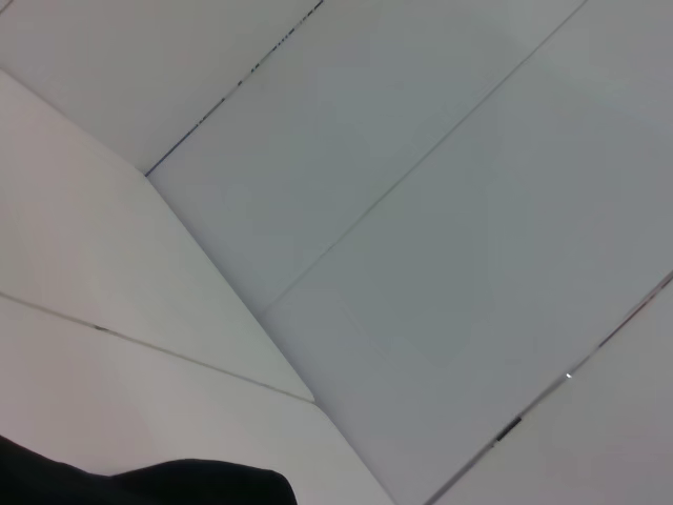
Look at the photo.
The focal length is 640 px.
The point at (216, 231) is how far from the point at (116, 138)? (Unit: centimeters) Looks like 22.4 cm.
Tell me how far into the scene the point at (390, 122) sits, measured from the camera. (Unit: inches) Somewhere near 39.6 in.
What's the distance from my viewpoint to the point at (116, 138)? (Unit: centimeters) Roughly 106.0 cm from the viewpoint.
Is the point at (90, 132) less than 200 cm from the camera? Yes
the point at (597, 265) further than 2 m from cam No
